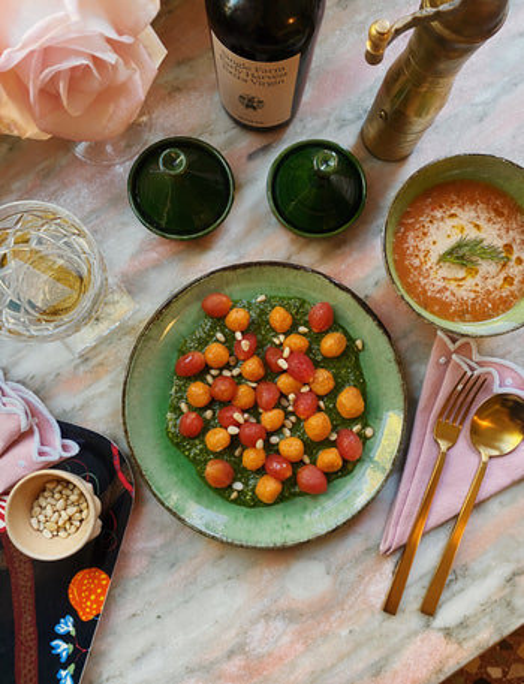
> Before I pick it up, is the green glass dish @ 183,472 wider than 11 cm? Reply YES or NO.
YES.
> Quick question, how long is the gold fork (cm)?
20.7
> What's the physical length of the dill garnish (cm)?
5.5
> Please tell me the depth of the green glass dish @ 183,472 as seen from the camera. (in cm)
77.9
> the depth at the gold fork (cm)?
77.5
